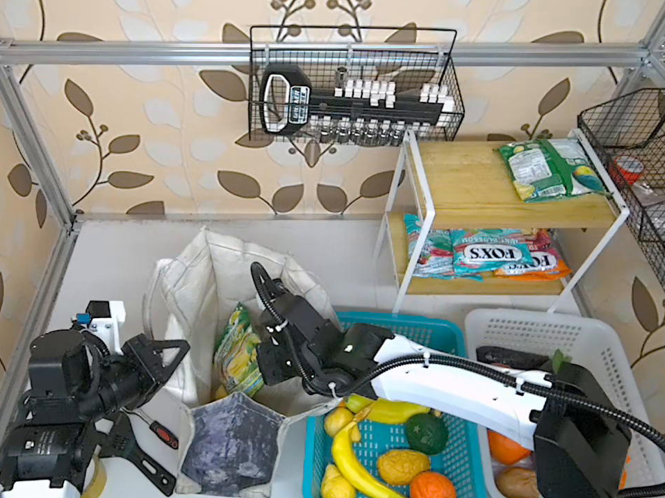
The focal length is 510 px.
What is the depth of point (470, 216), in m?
0.77
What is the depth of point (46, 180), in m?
1.17
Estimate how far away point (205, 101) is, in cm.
102.4
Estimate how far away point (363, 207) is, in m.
1.24
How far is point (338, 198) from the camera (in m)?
1.23
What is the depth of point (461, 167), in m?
0.85
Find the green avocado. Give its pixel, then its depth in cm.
(427, 433), 83.1 cm
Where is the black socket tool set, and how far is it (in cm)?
(360, 112), 85.1 cm
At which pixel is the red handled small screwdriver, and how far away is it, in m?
(157, 428), 0.890 m
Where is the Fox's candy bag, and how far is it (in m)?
(483, 254), 0.882 m
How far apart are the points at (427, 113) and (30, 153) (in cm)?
81.8
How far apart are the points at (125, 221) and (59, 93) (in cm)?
32.5
